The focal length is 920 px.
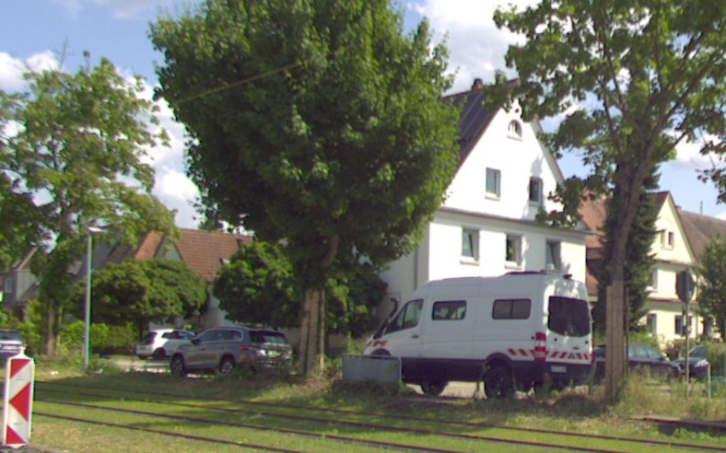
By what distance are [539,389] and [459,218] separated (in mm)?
20781

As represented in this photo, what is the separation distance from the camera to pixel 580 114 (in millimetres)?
18326

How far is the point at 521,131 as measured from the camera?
1650 inches

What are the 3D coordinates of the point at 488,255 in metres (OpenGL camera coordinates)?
(5.51, -1.21, -39.91)

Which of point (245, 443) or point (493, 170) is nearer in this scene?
point (245, 443)

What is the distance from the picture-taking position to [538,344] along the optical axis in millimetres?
18403

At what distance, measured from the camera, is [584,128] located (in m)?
19.5

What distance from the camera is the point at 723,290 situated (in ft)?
175

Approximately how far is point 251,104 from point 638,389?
11.5 meters

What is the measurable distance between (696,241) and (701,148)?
167ft

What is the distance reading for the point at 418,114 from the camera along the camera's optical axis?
851 inches

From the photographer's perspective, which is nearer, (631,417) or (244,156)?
(631,417)

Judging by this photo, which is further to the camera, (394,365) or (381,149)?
(381,149)

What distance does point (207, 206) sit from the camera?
24.2 meters

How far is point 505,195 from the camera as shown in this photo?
40904mm

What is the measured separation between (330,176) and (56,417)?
25.3 ft

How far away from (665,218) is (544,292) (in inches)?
1646

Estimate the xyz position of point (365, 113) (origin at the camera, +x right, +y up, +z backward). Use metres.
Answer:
(0.12, 2.56, -22.20)

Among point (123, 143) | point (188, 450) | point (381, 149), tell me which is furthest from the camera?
point (123, 143)

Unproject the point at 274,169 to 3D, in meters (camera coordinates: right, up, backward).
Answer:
(-1.91, 1.21, -21.47)

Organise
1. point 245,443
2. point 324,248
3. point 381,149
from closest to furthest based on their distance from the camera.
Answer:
point 245,443 → point 381,149 → point 324,248

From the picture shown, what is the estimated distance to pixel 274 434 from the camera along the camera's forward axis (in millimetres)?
14314

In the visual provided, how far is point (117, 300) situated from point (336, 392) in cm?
3351
